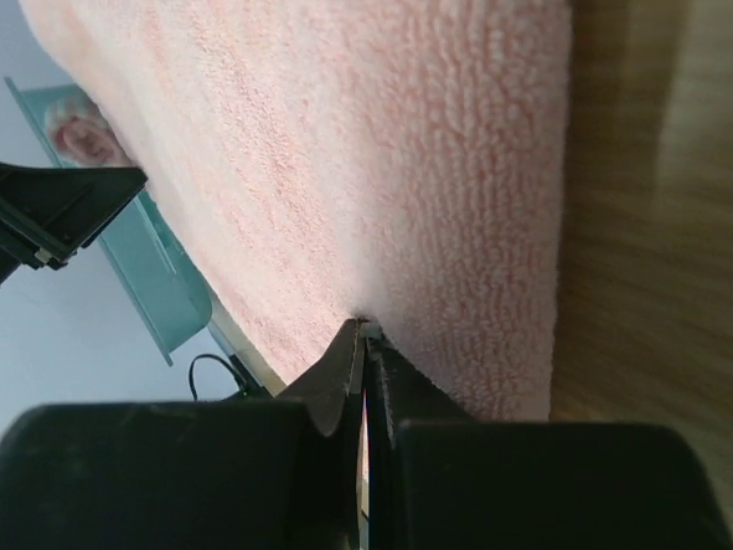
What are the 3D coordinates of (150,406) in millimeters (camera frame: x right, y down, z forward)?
(-15, 9, 35)

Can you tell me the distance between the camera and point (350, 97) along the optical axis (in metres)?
0.094

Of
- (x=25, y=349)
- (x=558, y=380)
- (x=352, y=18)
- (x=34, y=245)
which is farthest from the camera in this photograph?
(x=25, y=349)

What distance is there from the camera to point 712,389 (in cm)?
6.9

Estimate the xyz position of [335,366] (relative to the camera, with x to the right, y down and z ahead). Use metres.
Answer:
(-0.006, 0.019, 0.101)

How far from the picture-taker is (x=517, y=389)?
105 mm

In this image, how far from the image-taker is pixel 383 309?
124 mm

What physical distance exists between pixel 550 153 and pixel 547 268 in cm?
2.2

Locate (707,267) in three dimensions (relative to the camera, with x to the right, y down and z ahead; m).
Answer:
(0.044, -0.001, 0.061)

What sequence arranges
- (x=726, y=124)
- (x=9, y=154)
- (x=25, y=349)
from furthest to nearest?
(x=25, y=349) > (x=9, y=154) > (x=726, y=124)

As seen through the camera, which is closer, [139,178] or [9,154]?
[139,178]

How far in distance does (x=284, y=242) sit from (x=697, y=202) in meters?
0.126

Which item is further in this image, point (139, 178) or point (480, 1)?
point (139, 178)

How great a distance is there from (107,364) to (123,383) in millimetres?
47

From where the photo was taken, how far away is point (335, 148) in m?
0.107

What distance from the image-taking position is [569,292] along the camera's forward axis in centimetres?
8.6

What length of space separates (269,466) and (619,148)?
6.0cm

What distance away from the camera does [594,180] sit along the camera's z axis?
7.1 centimetres

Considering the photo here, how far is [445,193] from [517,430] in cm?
5.8

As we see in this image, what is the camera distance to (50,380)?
0.792 meters

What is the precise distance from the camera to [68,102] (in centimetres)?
48.6

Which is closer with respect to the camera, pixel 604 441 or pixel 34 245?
pixel 604 441

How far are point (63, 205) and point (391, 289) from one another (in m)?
0.324
